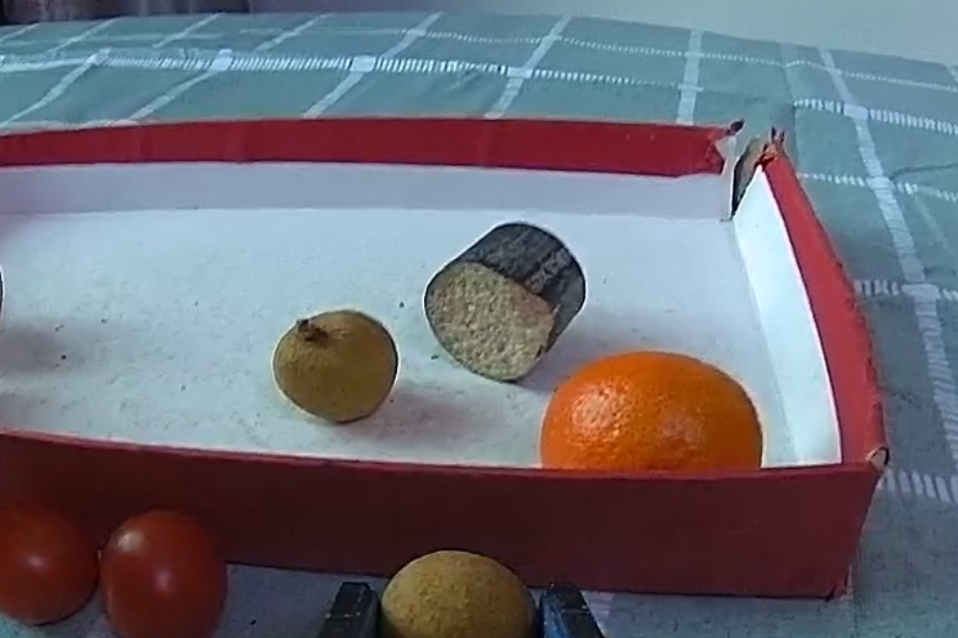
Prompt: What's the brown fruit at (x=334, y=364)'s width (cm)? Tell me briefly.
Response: It's about 2.9 cm across.

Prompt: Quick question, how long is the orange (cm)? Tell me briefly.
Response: around 4.2 cm

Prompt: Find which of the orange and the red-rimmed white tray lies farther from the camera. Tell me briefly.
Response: The red-rimmed white tray.

